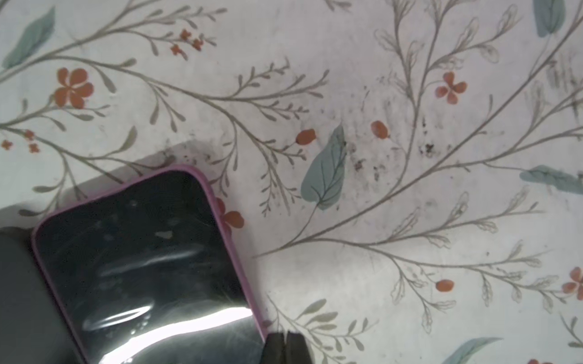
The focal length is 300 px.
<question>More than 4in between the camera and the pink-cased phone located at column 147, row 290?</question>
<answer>yep</answer>
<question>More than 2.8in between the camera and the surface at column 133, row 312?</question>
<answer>yep</answer>
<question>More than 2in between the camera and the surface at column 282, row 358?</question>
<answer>yep</answer>
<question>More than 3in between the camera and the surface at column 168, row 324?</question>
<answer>yep</answer>
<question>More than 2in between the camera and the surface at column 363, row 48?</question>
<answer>yep</answer>
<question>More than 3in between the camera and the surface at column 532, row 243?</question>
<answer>yep</answer>
